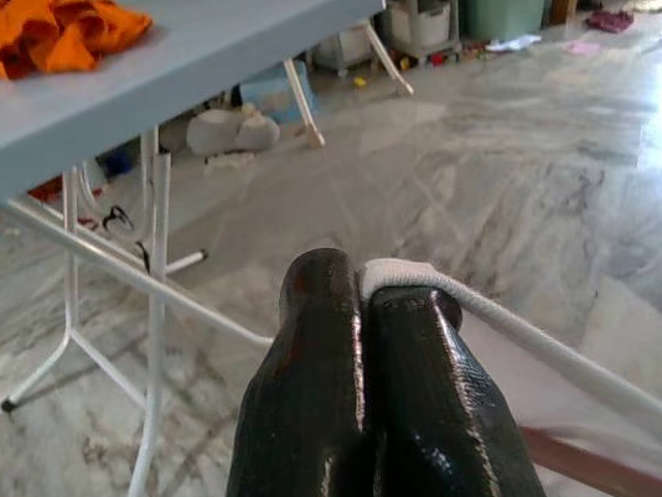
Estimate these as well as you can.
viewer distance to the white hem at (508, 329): 9 centimeters.
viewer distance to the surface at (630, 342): 103 centimeters.
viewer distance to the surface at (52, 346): 128 centimeters.
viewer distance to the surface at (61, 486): 97 centimeters.
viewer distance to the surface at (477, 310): 9 centimeters.
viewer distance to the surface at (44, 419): 110 centimeters.
